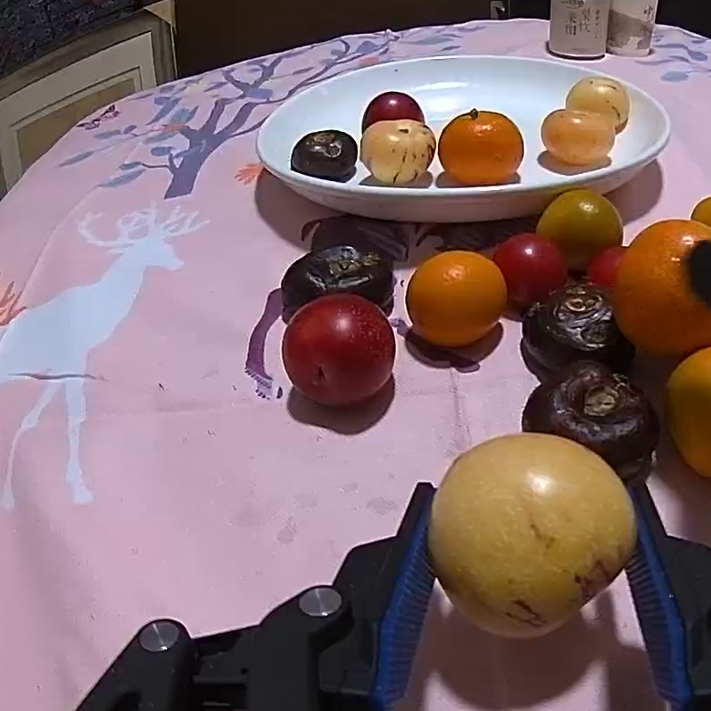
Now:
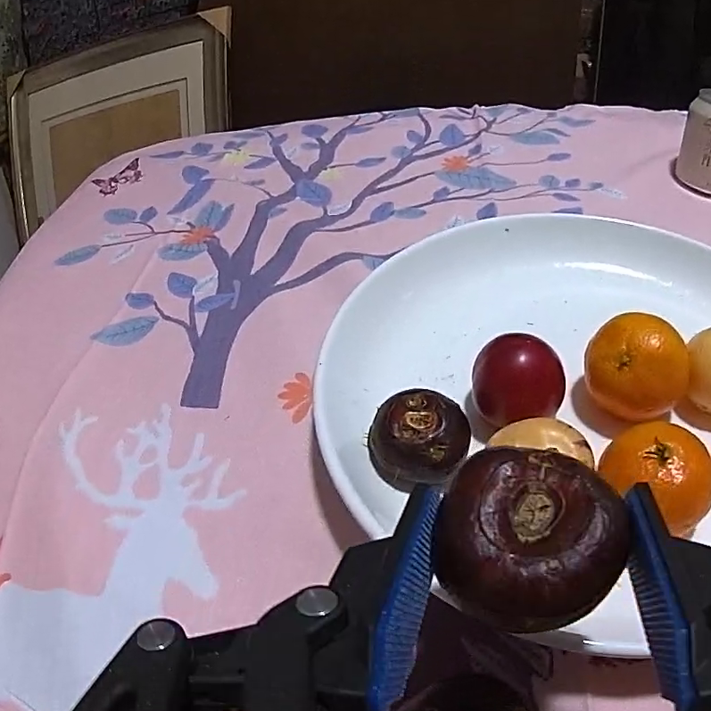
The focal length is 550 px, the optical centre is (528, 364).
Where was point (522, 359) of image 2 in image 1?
[390, 101]
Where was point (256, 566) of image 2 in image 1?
[211, 247]
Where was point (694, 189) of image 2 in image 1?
[564, 56]
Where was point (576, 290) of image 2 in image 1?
[449, 100]
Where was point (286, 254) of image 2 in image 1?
[240, 119]
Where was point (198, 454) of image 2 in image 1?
[176, 213]
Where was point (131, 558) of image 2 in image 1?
[123, 264]
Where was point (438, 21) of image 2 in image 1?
out of view
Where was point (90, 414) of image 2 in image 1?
[96, 215]
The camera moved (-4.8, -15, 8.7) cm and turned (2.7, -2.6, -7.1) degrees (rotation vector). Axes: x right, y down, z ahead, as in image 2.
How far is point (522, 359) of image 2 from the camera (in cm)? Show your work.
In image 1: (390, 101)
Lens distortion: too large to triangulate
Depth by eye ≈ 21.9 cm
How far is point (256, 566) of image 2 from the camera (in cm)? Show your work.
In image 1: (211, 247)
Lens distortion: too large to triangulate
Depth by eye ≈ 18.4 cm
